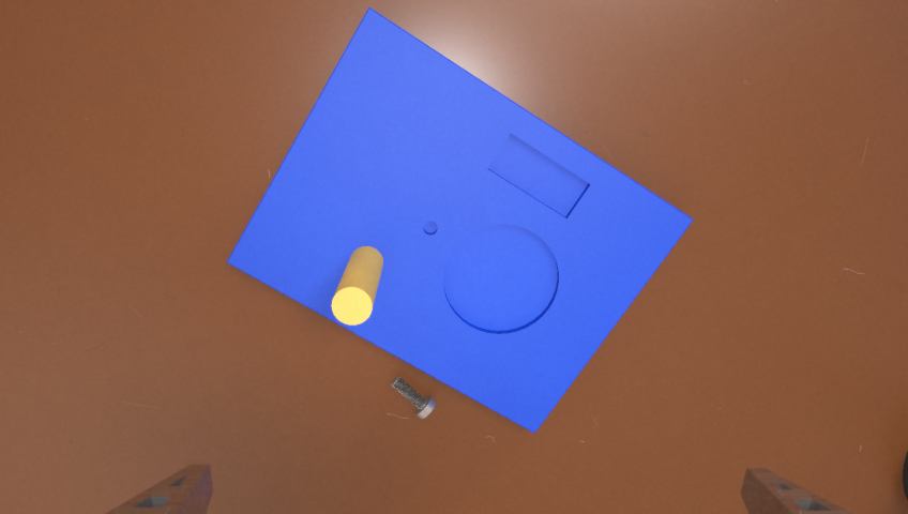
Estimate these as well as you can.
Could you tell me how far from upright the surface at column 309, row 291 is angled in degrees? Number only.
90
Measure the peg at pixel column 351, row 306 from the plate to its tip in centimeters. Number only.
5
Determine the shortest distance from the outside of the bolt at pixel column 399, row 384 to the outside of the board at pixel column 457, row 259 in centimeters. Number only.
1
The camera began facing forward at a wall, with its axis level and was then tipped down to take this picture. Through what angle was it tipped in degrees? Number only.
73
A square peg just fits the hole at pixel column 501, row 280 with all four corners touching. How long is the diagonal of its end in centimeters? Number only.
5
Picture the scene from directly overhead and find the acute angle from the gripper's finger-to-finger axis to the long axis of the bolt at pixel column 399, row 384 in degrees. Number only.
43
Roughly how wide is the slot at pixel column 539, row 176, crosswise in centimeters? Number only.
2
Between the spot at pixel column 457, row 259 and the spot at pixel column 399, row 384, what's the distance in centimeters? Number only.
7
